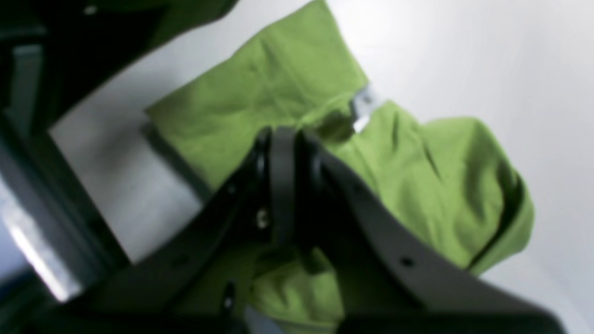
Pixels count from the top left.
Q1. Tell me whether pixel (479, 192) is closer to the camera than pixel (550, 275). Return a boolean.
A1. True

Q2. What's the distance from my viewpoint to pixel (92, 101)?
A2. 0.200 m

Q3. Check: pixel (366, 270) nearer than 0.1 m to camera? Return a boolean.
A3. True

